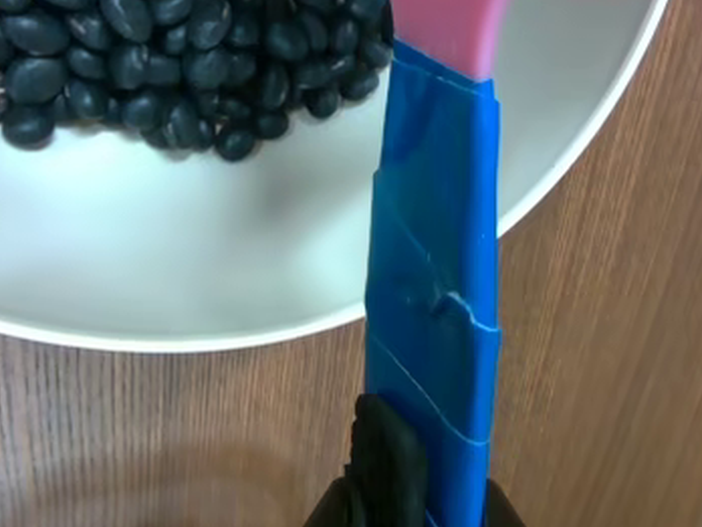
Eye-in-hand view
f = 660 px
[request] How do the spot at x=9, y=322 and the spot at x=571, y=120 compare, which is closer to the camera?
[reply] spot at x=9, y=322
[request] Guess how far the spot at x=164, y=275 is from the lens. Measure in metres. Leave out the unit.
[reply] 0.124
[request] how far away is the spot at x=128, y=245 from the camera in this shot
Measure in metres. Leave out the unit.
[reply] 0.129
[request] What is the Euclidean distance between the spot at x=485, y=271 and the spot at x=545, y=53? Measure in metres. Leave out the unit.
[reply] 0.086
[request] How far is it from the spot at x=164, y=275 over to the spot at x=9, y=322? Measure in metres. Leave out the unit.
[reply] 0.030
[request] The spot at x=545, y=53 is how far from the camera? Measure in metres. Leave out the unit.
[reply] 0.136
[request] The spot at x=485, y=271 vs the spot at x=275, y=354: is the first one farther from the camera? True or false?
[reply] false
